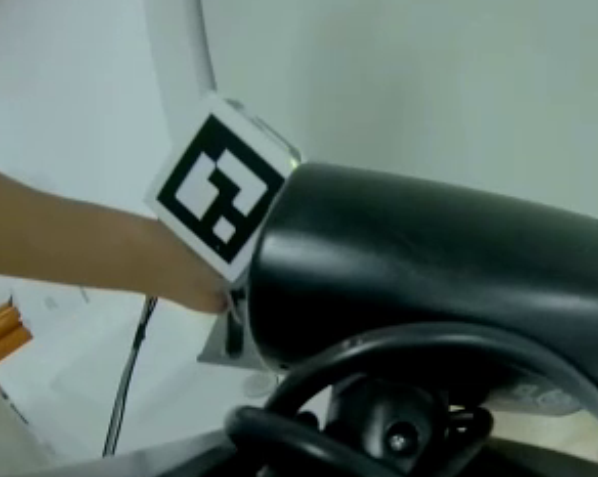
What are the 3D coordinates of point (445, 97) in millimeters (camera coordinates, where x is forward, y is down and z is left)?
(533, -280, -271)

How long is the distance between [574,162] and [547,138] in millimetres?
69

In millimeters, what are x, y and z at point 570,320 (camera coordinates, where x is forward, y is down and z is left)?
(67, 23, -79)

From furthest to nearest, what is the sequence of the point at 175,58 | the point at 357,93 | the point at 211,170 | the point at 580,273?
the point at 175,58, the point at 357,93, the point at 211,170, the point at 580,273

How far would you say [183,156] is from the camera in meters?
0.151

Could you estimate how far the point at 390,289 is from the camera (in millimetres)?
84

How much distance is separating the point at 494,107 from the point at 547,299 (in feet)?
1.881

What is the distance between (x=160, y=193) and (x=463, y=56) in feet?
1.940

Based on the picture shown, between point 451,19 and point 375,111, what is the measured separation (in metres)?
0.234

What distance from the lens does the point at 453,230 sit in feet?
0.282

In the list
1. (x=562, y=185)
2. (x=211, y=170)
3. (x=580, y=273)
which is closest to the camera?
(x=580, y=273)

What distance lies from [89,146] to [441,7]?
108.6 cm

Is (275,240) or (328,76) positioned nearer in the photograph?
(275,240)

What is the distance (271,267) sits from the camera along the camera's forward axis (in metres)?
0.095

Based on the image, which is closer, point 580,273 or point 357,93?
point 580,273

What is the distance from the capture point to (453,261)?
0.081 meters

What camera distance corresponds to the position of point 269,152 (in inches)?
5.58

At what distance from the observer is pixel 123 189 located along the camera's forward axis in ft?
3.054

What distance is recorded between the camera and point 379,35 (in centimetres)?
56.2

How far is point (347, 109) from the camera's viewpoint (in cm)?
65.0

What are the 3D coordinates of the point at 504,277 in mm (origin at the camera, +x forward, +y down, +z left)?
(75, 10, -58)

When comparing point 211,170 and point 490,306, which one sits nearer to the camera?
point 490,306

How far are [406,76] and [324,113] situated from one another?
7.76 inches
